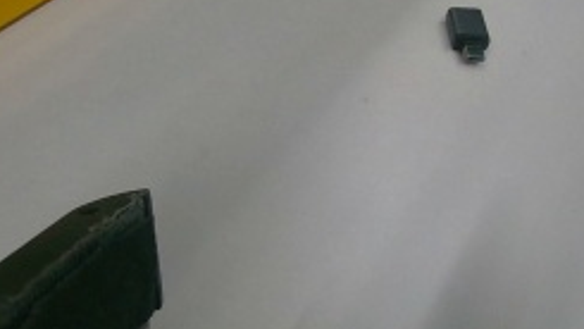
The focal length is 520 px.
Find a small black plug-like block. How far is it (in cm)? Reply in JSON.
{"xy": [463, 17], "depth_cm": 21.1}
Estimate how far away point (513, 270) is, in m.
0.159
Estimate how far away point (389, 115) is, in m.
0.188
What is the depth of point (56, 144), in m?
0.164
